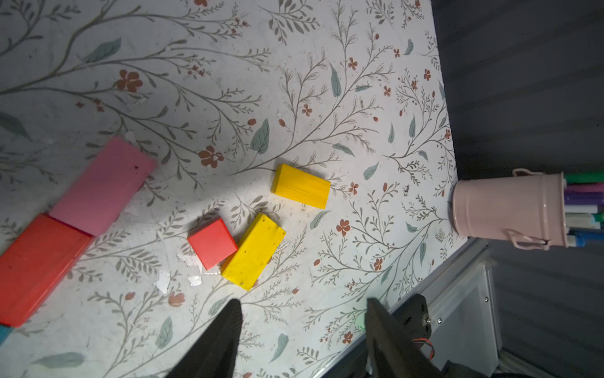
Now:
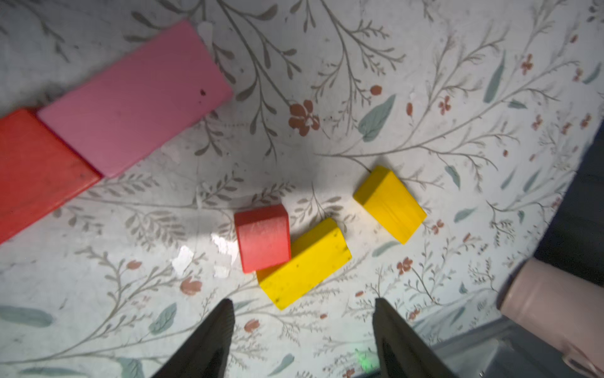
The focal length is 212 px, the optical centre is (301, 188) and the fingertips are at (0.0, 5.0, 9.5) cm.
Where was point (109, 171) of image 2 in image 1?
[96, 232]
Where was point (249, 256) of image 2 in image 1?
[206, 256]
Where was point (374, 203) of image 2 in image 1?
[282, 188]
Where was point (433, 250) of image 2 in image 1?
[362, 206]
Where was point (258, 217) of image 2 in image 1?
[204, 230]
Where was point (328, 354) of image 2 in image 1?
[318, 324]
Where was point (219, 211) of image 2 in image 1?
[176, 236]
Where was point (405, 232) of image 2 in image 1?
[321, 200]
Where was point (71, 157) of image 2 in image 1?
[72, 231]
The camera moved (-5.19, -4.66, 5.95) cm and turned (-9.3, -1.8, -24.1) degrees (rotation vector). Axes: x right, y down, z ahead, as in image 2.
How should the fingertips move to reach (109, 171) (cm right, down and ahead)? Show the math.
Match in image 1: (96, 232)
Lens distortion: small, but non-square pixels can throw off triangulation
Estimated depth ~ 8.3 cm
Right of the camera = (x - centre x) * depth / focal length = (109 - 301) * 8.3 / 212 = -7.5 cm
Down from the camera = (y - centre y) * depth / focal length = (171 - 188) * 8.3 / 212 = -0.7 cm
From the fingertips = (right, down, depth) - fingertips = (-7.5, -0.7, 8.3) - (0.0, 5.0, 9.5) = (-7.5, -5.7, -1.2) cm
If I closed now, would that point be between the fingertips? no
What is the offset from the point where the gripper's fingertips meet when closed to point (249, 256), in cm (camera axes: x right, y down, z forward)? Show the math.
Match in image 1: (206, 256)
Lens distortion: small
Without the rotation = (206, 256) rotated by (9.3, 1.8, 24.1) degrees = (204, 179)
Disparity in y = 179 - 256 = -77 px
Pixels from centre = 179 - 188 = -9 px
Depth = (focal length * move down - pixels from centre * move ahead) / disparity = (212 * (-4.66) - (-9) * 5.95) / (-77) = (-987.92 - (-53.55)) / (-77) = -934.37 / (-77) = 12.1 cm
Right of the camera ~ -3.0 cm
Down from the camera ~ 3.6 cm
From the fingertips = (right, down, depth) - fingertips = (-3.0, 3.6, 12.1) - (0.0, 5.0, 9.5) = (-3.0, -1.4, 2.6) cm
If I closed now, would that point be between the fingertips? no
